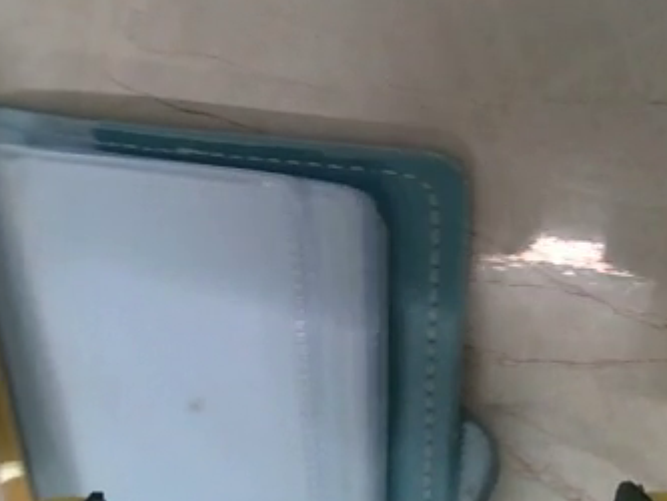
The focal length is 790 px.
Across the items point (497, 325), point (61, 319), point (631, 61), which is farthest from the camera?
point (61, 319)

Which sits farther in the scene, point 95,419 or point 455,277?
point 95,419

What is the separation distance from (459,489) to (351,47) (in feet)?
0.221

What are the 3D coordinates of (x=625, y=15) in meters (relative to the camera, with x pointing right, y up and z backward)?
(0.033, 0.027, -0.089)

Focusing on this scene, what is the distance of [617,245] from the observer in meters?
0.100

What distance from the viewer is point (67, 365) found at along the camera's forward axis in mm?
143

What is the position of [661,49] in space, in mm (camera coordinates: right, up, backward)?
(38, 23, -88)

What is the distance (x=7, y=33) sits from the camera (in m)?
0.127

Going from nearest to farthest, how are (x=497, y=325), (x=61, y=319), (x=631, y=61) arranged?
(x=631, y=61), (x=497, y=325), (x=61, y=319)

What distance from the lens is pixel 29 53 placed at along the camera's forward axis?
0.416 ft

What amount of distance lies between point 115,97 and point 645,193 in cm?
8.0

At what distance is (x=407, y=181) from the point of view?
0.343 feet

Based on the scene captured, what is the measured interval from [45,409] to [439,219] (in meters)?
0.090

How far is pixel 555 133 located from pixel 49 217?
0.082 metres

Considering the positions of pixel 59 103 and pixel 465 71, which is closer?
pixel 465 71

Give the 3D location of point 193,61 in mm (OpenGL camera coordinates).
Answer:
(-20, 28, -115)

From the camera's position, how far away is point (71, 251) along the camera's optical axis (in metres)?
0.131

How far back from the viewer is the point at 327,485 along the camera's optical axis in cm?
12.9

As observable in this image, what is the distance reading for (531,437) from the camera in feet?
0.389

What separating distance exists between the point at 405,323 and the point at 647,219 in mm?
36

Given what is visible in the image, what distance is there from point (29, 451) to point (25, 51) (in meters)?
0.080

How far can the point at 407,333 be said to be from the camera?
11.3 centimetres
